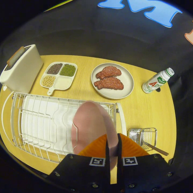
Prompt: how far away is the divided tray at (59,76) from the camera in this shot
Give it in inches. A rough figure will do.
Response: 14 in

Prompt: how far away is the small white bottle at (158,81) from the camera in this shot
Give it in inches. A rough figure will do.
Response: 12 in

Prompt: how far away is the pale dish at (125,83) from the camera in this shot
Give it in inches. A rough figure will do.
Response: 16 in

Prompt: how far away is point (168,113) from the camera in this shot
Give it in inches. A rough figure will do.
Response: 15 in

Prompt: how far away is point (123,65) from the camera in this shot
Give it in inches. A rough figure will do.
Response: 18 in

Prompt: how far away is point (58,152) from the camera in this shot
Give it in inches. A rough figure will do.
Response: 9 in

